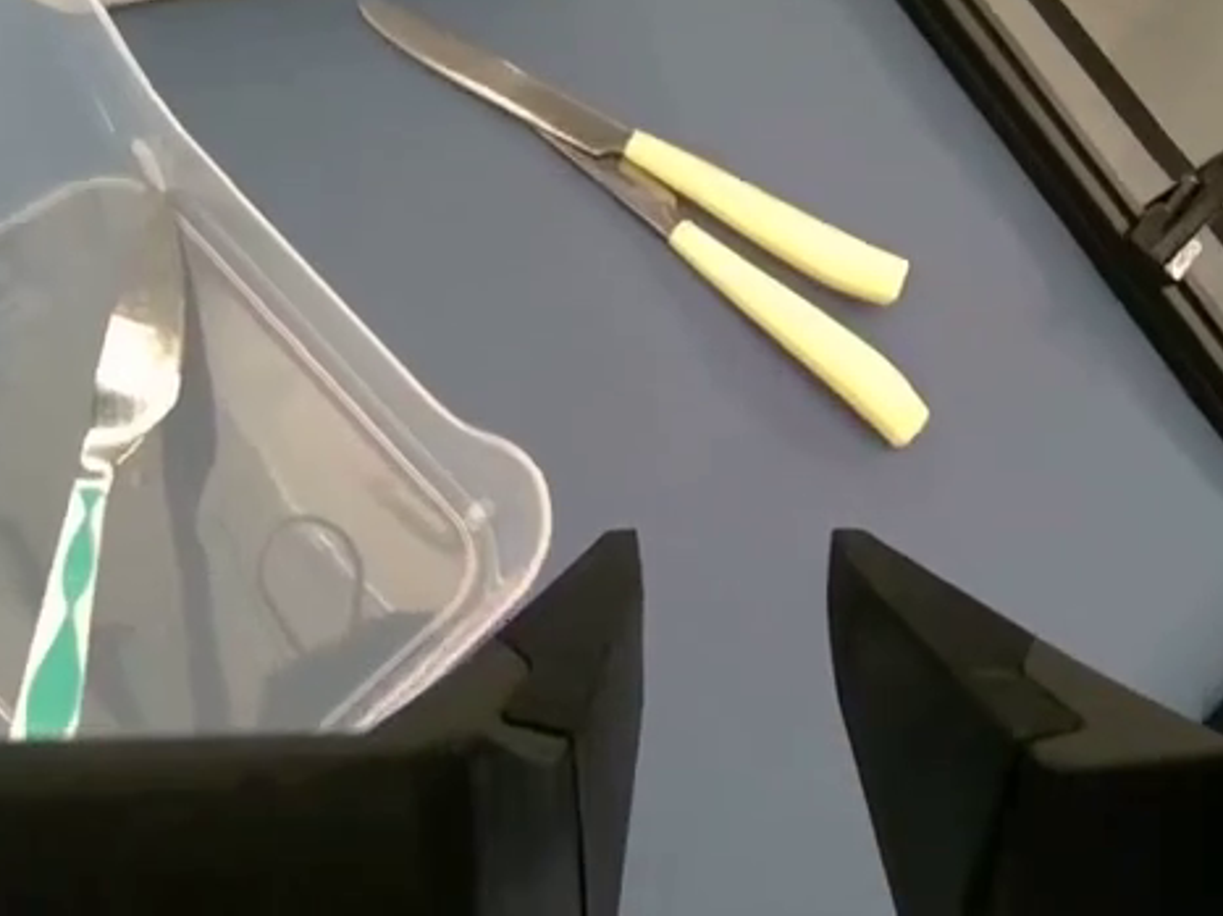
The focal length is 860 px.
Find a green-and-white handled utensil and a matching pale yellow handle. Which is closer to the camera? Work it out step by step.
Green-and-white handled utensil: pixel (140, 360), depth ≈ 25.0 cm
Matching pale yellow handle: pixel (856, 269), depth ≈ 30.4 cm
Compare the depths: 25.0 < 30.4
Answer: green-and-white handled utensil
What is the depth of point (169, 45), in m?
0.280
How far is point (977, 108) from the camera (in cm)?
35.6
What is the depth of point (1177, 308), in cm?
33.2
